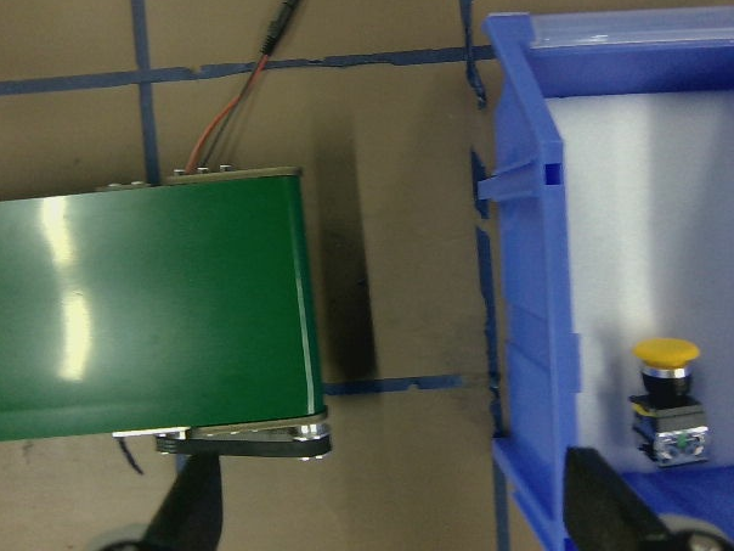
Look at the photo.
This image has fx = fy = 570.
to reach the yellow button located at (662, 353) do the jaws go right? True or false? True.
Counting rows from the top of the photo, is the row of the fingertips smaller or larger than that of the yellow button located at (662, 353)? The row number is larger for the fingertips.
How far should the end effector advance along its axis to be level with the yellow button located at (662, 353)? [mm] Around 203mm forward.
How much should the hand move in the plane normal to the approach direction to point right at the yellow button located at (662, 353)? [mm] The gripper should go 191mm right and 26mm down.
